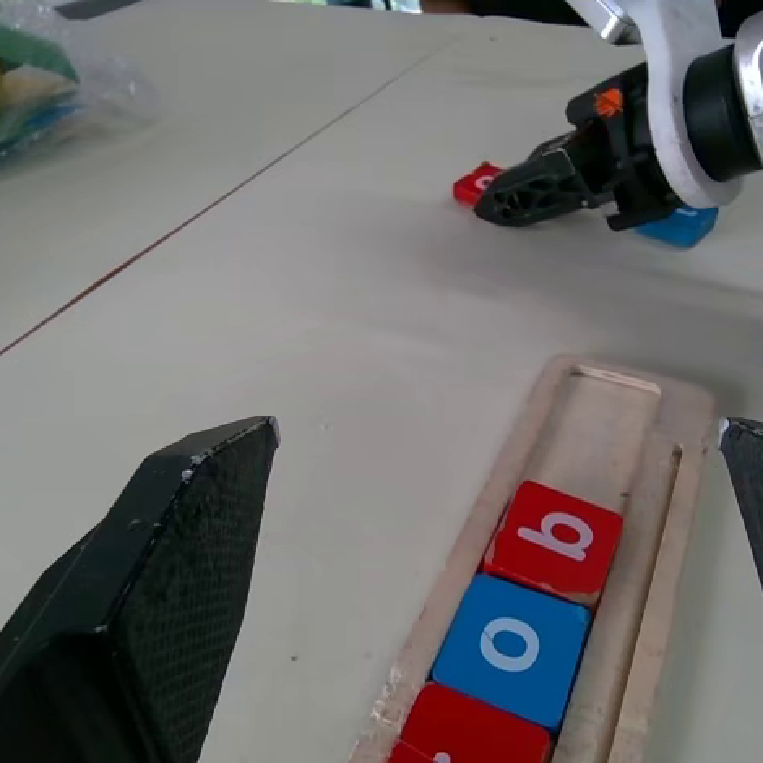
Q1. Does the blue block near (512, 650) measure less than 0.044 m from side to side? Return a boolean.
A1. true

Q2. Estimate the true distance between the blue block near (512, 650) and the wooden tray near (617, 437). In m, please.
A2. Roughly 0.084 m in a straight line.

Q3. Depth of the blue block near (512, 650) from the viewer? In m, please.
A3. Its depth is about 0.151 m.

